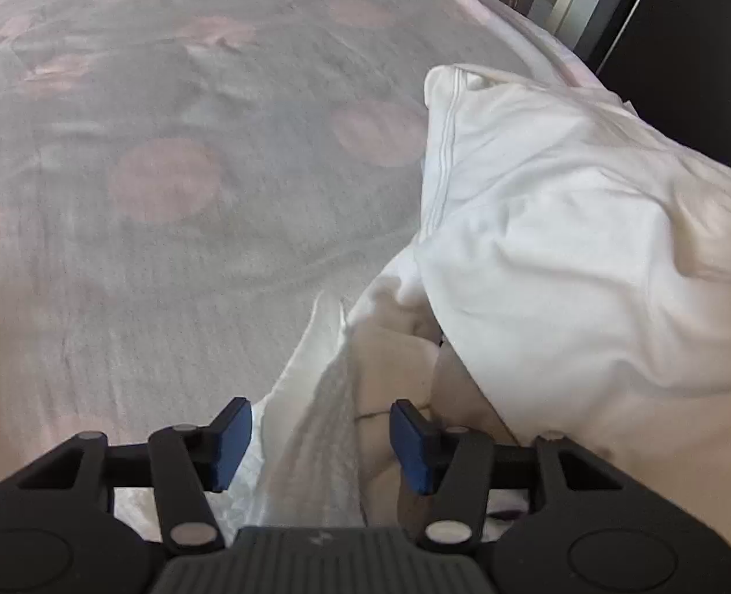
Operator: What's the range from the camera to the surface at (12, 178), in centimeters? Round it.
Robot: I'd say 21 centimeters.
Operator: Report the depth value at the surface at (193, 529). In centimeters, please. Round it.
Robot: 5 centimeters from the camera.
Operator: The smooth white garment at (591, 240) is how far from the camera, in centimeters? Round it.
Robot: About 12 centimeters.
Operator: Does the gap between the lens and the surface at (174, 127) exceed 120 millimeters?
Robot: Yes.
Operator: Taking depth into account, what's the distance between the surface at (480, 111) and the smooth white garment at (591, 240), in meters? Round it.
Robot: Around 0.10 meters, point to point.
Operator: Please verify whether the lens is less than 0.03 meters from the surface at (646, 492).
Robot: No.
